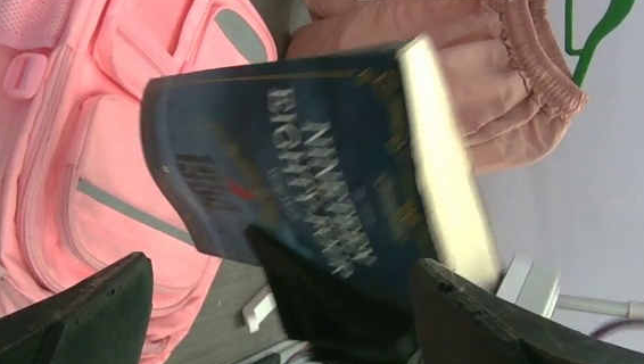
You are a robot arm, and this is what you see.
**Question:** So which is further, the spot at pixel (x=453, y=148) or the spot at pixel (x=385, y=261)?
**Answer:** The spot at pixel (x=385, y=261).

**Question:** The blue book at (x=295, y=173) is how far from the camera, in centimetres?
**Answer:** Roughly 24.9 cm.

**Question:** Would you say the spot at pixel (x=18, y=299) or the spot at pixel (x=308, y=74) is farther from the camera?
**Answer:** The spot at pixel (x=18, y=299).

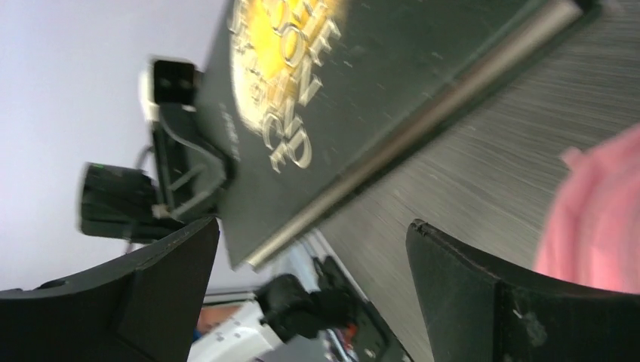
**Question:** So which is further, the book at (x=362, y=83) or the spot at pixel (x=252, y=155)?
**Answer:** The spot at pixel (x=252, y=155).

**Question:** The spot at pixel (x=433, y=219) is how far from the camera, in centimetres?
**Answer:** Roughly 39.7 cm.

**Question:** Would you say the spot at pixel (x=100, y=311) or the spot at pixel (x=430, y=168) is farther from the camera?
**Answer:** The spot at pixel (x=430, y=168).

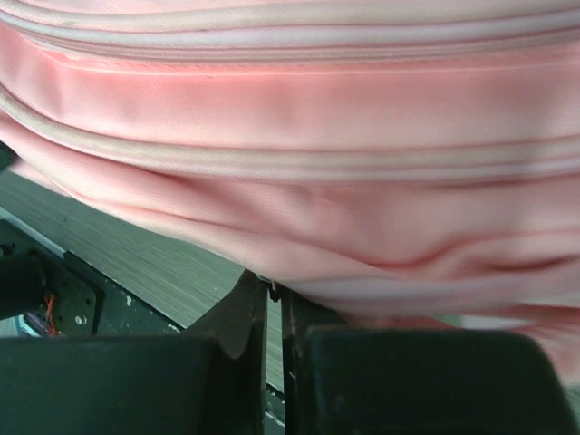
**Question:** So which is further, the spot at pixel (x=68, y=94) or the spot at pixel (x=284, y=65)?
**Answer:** The spot at pixel (x=68, y=94).

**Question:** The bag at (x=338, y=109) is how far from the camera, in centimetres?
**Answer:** Roughly 10.1 cm.

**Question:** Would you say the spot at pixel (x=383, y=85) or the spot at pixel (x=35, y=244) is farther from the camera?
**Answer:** The spot at pixel (x=35, y=244).

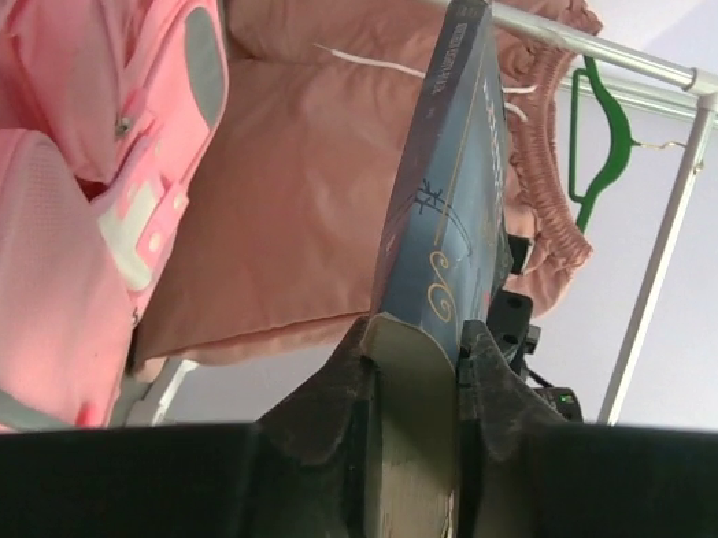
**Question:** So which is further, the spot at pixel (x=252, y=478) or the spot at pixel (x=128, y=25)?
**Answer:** The spot at pixel (x=128, y=25).

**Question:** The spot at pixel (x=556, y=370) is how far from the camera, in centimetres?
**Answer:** Roughly 90.2 cm.

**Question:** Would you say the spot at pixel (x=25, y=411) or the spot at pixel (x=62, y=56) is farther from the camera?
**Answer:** The spot at pixel (x=25, y=411).

